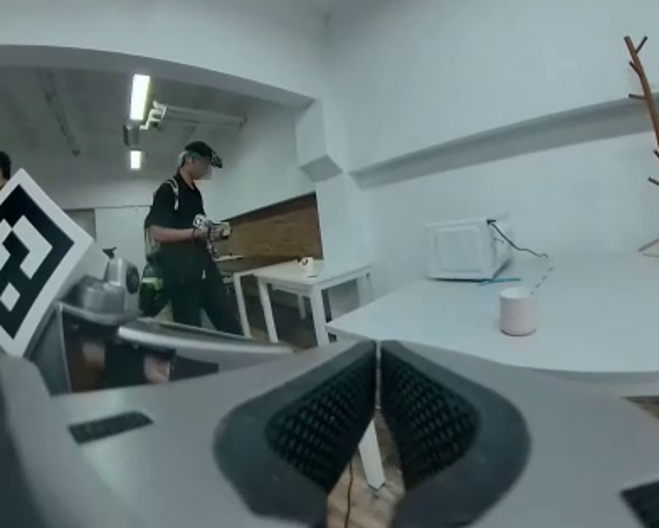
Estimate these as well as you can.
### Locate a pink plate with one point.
I don't see the pink plate anywhere in the frame.

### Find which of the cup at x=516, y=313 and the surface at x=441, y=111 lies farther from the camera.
the surface at x=441, y=111

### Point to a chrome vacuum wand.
I can't see the chrome vacuum wand here.

